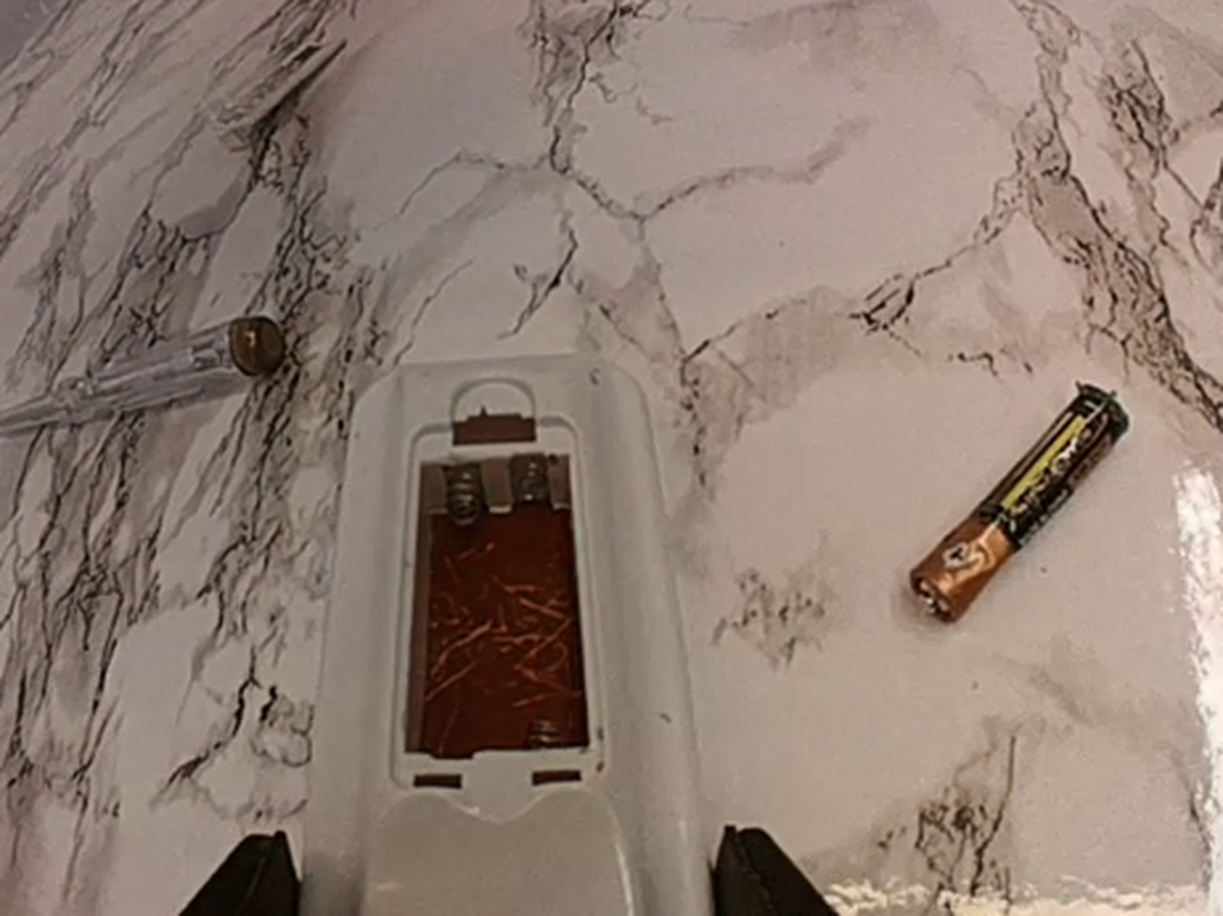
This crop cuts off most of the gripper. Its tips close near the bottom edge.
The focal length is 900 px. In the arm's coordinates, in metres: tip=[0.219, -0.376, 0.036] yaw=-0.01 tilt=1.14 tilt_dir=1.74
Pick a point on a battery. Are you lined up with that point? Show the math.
Battery: at (1041, 483)
Where the gripper would land if it went straight down: (504, 880)
Gap right in the image ~ 0.076 m
Gap up in the image ~ 0.044 m
Image right, in the arm's axes = (cos(yaw), sin(yaw)) = (cos(-0.01), sin(-0.01)) = (1.000, -0.010)
Image up, in the arm's axes = (-sin(yaw), cos(yaw)) = (0.010, 1.000)
Move = gap right * image right + gap up * image up = 0.076 * (1.000, -0.010) + 0.044 * (0.010, 1.000) = (0.076, 0.043) m
Goal = tip + move = (0.219, -0.376) + (0.076, 0.043) = (0.295, -0.333) m
Length of the move = sqrt(0.076**2 + 0.043**2) = 0.087 m
Lined up (within 0.02 m)? 0.087 >= 0.02, so no
